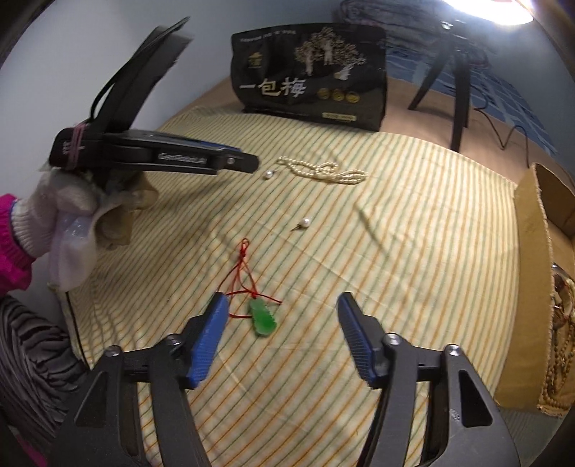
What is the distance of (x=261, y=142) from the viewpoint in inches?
10.98

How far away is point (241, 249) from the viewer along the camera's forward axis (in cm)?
19.3

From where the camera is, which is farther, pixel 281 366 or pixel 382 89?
pixel 382 89

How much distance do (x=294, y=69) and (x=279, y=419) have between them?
0.386 metres

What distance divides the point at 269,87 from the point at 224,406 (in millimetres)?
382

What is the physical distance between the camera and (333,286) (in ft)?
0.545

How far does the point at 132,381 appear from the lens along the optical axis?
0.057 meters

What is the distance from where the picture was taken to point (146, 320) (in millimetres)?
181

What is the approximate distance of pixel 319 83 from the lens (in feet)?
0.781

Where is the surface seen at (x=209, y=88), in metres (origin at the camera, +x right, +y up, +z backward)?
(-0.194, 0.400, -0.464)

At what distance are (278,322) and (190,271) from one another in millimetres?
99

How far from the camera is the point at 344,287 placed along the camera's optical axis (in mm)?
164

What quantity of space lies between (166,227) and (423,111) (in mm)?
441

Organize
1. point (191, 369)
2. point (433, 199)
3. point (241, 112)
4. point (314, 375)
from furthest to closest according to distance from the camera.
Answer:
point (241, 112) > point (433, 199) > point (314, 375) > point (191, 369)

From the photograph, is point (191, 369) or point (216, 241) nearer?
point (191, 369)

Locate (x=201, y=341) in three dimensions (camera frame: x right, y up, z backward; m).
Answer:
(-0.032, -0.040, -0.075)

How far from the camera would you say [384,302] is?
0.151 metres
